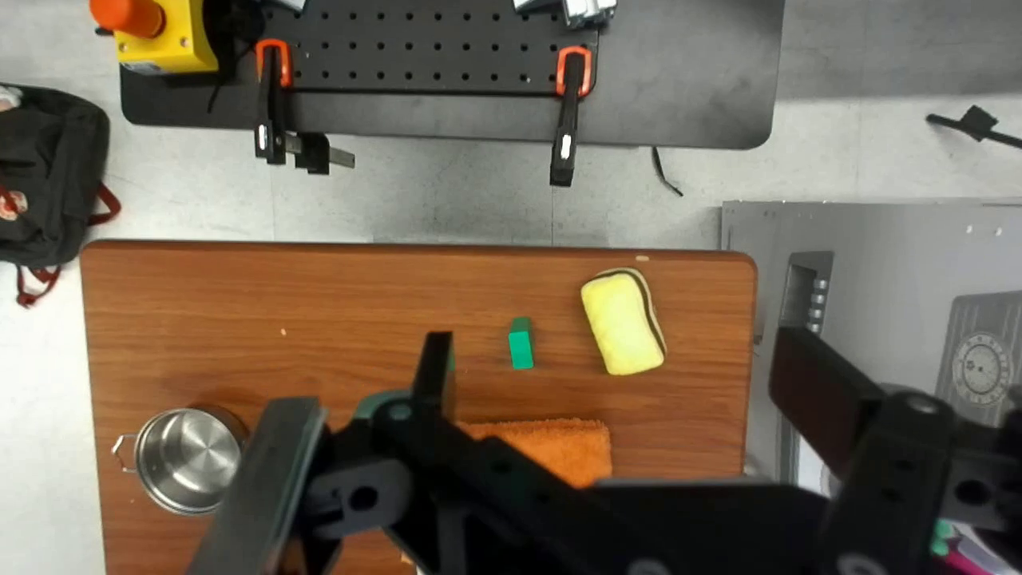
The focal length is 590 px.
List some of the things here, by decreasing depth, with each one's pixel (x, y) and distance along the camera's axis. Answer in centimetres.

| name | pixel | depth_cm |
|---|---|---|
| black backpack | [53, 145] | 118.6 |
| black clamp | [313, 152] | 61.9 |
| metal pot | [186, 459] | 53.4 |
| black clamp | [574, 75] | 48.9 |
| orange cloth | [576, 450] | 47.1 |
| green block | [520, 343] | 45.3 |
| yellow sponge | [617, 303] | 44.2 |

